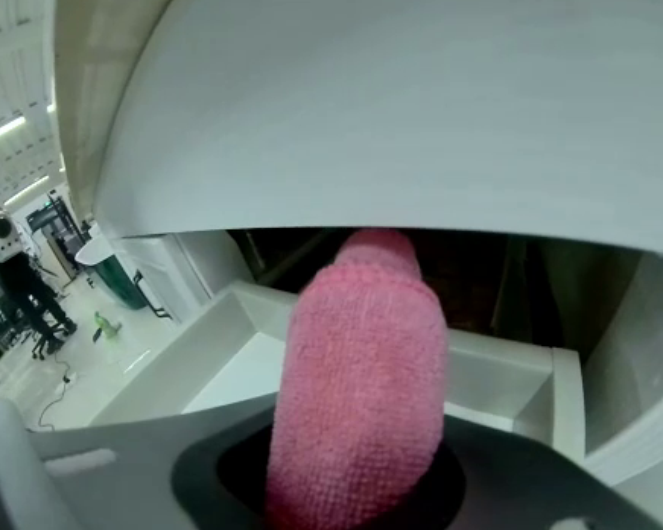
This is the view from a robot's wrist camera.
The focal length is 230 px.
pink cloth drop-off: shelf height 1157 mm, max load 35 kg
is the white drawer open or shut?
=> the white drawer is open.
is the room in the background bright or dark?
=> bright
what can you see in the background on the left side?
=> a green bin, a bright green object, a cable and someone in dark clothes
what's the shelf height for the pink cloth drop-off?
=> 1157 mm
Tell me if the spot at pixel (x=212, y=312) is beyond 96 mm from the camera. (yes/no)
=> yes
